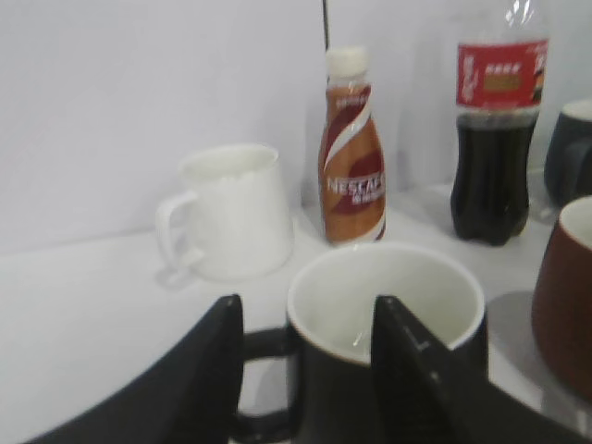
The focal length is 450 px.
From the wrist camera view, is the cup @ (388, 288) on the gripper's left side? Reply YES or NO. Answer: NO.
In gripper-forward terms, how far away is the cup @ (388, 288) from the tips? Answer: 8.8 cm.
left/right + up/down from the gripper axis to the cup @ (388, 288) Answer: Right: 4.1 cm; down: 4.1 cm.
